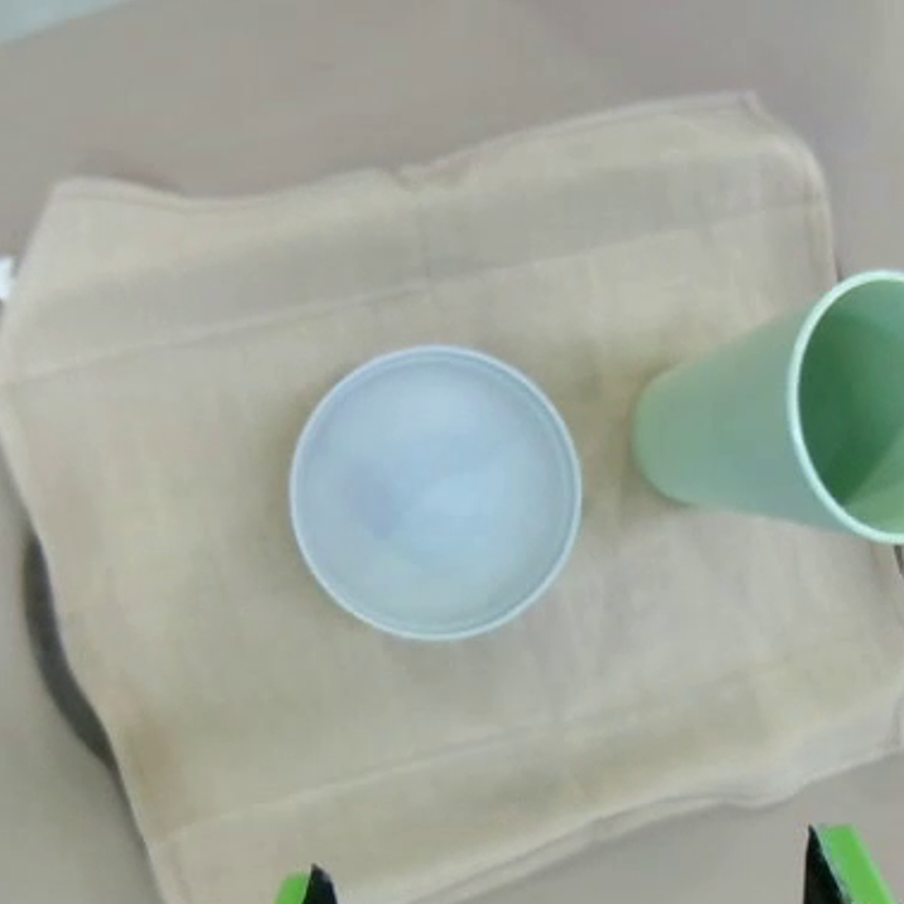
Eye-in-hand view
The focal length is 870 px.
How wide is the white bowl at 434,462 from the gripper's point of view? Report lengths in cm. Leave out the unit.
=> 12.2
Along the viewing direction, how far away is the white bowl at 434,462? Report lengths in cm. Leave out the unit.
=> 36.6
